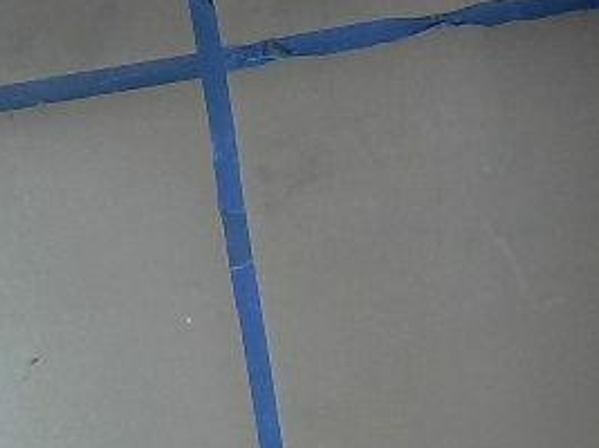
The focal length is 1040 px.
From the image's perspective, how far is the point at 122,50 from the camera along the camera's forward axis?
41.6 cm

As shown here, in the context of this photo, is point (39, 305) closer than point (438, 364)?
Yes

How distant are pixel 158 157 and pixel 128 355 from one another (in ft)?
0.277

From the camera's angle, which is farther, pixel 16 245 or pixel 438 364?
pixel 438 364

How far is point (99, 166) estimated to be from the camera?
422mm

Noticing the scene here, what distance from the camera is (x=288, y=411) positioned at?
0.449 meters

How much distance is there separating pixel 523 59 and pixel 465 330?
0.378ft

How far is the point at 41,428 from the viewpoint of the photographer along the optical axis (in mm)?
435

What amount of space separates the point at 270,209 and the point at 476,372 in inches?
4.54

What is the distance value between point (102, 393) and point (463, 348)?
15.6cm

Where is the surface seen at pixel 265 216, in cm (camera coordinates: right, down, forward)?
(-1.4, -0.3, 43.5)

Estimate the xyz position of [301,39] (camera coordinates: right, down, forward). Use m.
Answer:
(0.001, -0.074, 0.426)

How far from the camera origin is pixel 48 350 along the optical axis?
0.431 metres

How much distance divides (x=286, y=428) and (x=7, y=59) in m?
0.194

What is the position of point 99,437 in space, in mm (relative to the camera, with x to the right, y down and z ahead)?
(-86, 92, 439)

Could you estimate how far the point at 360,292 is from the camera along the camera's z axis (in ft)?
1.460

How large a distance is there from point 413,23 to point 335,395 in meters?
0.159

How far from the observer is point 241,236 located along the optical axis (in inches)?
17.10

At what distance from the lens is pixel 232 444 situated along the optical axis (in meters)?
0.448

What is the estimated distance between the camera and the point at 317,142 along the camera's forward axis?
1.420 ft

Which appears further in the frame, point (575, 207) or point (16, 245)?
point (575, 207)
